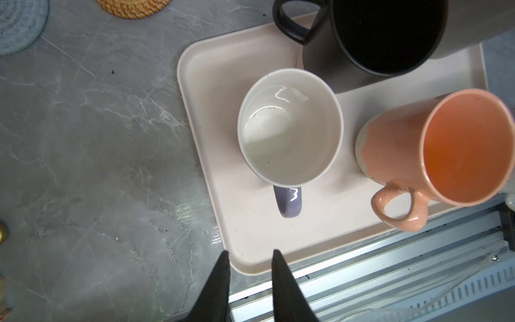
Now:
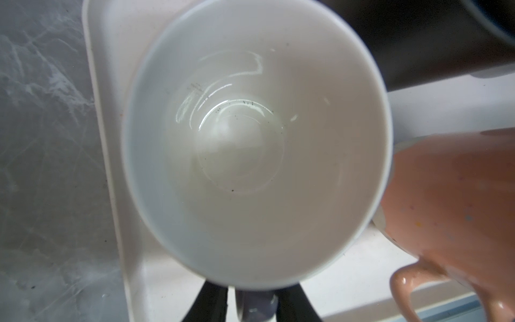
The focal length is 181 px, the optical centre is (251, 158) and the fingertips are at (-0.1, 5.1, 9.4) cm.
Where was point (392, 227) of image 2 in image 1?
[371, 170]
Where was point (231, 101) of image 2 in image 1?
[262, 109]
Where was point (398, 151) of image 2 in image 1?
[370, 122]
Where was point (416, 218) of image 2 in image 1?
[378, 160]
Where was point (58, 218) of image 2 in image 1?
[174, 191]
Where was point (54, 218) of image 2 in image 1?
[172, 191]
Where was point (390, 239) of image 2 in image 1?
[372, 178]
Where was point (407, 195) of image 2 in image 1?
[373, 147]
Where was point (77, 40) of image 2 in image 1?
[170, 89]
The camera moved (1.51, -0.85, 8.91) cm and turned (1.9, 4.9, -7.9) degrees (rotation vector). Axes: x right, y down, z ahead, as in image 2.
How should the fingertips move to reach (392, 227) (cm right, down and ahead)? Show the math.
In image 1: (371, 170)
Lens distortion: small
Without the rotation = (371, 170) rotated by (-1.9, -4.9, 7.9) degrees = (347, 190)
Shift in x = 347 - 392 = -45 px
Pixels from centre = 347 - 251 = 96 px
Depth = (focal length · move right - pixels from centre · move ahead) / shift = (181 · 1.51 - 96 · 8.91) / (-45) = (273.31 - 855.36) / (-45) = -582.05 / (-45) = 12.9 cm
Right of the camera ≈ 10.1 cm
Down from the camera ≈ 4.6 cm
Offset = (right, down, depth) - fingertips = (10.1, 4.6, 12.9) - (-0.1, 5.1, 9.4) = (10.2, -0.5, 3.5) cm
Between the fingers? no
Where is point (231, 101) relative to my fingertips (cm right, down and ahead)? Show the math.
In image 1: (262, 109)
Lens distortion: small
Without the rotation = (262, 109) rotated by (-1.9, -4.9, 7.9) degrees = (253, 116)
Shift in x = 253 - 231 = 22 px
Pixels from centre = 253 - 251 = 2 px
Depth = (focal length · move right - pixels from centre · move ahead) / shift = (181 · 1.51 - 2 · 8.91) / 22 = (273.31 - 17.82) / 22 = 255.49 / 22 = 11.6 cm
Right of the camera ≈ -1.2 cm
Down from the camera ≈ -3.4 cm
Offset = (right, down, depth) - fingertips = (-1.2, -3.4, 11.6) - (-0.1, 5.1, 9.4) = (-1.1, -8.5, 2.2) cm
Between the fingers? no
